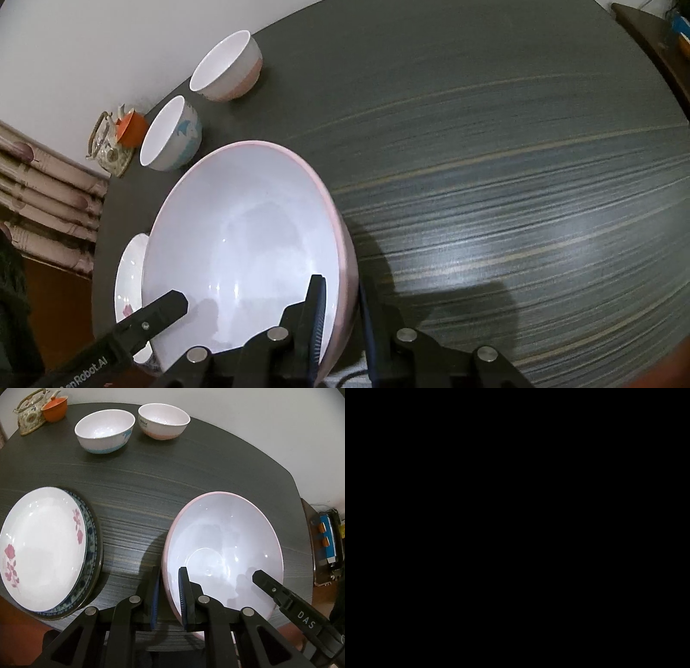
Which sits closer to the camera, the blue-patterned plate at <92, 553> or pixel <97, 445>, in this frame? blue-patterned plate at <92, 553>
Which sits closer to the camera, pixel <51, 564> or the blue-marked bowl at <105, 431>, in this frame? pixel <51, 564>
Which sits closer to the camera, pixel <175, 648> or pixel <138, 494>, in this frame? pixel <175, 648>
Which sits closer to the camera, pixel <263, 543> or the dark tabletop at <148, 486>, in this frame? pixel <263, 543>
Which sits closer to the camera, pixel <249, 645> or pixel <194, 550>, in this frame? pixel <249, 645>
